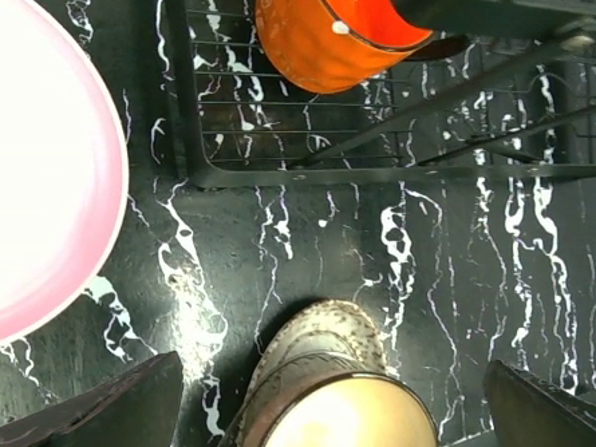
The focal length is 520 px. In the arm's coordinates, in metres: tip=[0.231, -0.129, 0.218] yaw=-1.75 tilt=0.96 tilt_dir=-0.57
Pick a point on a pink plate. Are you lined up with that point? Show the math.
Pink plate: at (22, 155)
Going straight down, the gripper lands at: (180, 326)
Error right in the image ≈ -0.088 m
Error up in the image ≈ 0.094 m
Image right, in the arm's axes = (cos(yaw), sin(yaw)) = (cos(-1.75), sin(-1.75)) = (-0.178, -0.984)
Image up, in the arm's axes = (-sin(yaw), cos(yaw)) = (0.984, -0.178)
Move = error right * image right + error up * image up = -0.088 * (-0.178, -0.984) + 0.094 * (0.984, -0.178) = (0.108, 0.070) m
Target = tip + move = (0.231, -0.129) + (0.108, 0.070) = (0.339, -0.059) m
Length of the move = sqrt(0.108^2 + 0.070^2) = 0.129 m
Lined up (within 0.02 m)? 0.129 >= 0.02, so no
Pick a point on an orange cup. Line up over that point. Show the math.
Orange cup: at (331, 28)
Going straight down, the gripper lands at: (180, 326)
Error right in the image ≈ 0.048 m
Error up in the image ≈ 0.154 m
Image right, in the arm's axes = (cos(yaw), sin(yaw)) = (cos(-1.75), sin(-1.75)) = (-0.178, -0.984)
Image up, in the arm's axes = (-sin(yaw), cos(yaw)) = (0.984, -0.178)
Move = error right * image right + error up * image up = 0.048 * (-0.178, -0.984) + 0.154 * (0.984, -0.178) = (0.143, -0.075) m
Target = tip + move = (0.231, -0.129) + (0.143, -0.075) = (0.374, -0.204) m
Length of the move = sqrt(0.143^2 + (-0.075)^2) = 0.161 m
Already lined up (within 0.02 m)? 0.161 >= 0.02, so no
